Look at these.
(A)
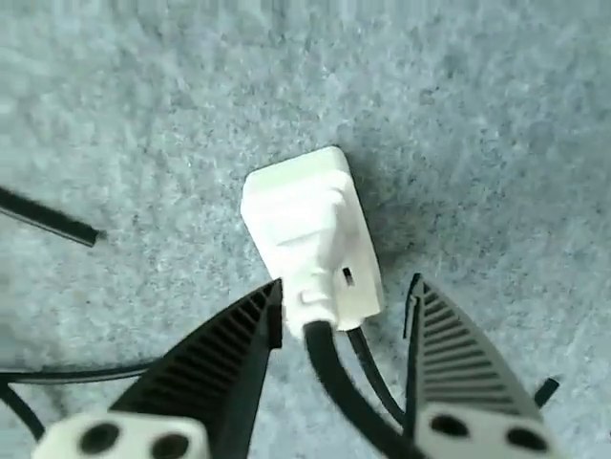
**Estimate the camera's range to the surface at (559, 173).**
approximately 137 millimetres

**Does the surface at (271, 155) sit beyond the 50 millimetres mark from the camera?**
yes

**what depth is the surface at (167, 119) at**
approximately 111 millimetres

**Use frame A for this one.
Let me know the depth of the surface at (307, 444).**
approximately 180 millimetres

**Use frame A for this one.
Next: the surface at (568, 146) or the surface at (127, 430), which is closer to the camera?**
the surface at (127, 430)

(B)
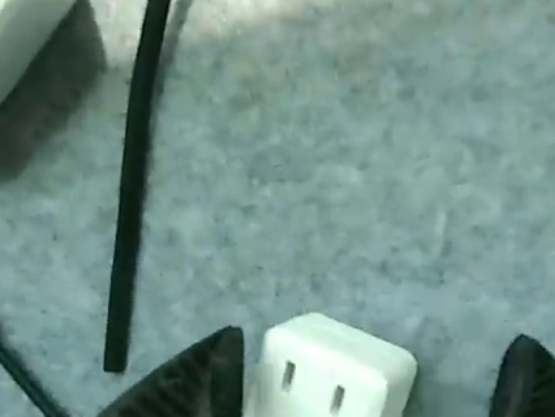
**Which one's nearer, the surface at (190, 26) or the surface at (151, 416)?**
the surface at (151, 416)

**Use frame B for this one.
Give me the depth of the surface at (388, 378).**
approximately 122 millimetres

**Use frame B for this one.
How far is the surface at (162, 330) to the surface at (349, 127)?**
approximately 71 millimetres

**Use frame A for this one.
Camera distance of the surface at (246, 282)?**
approximately 138 millimetres

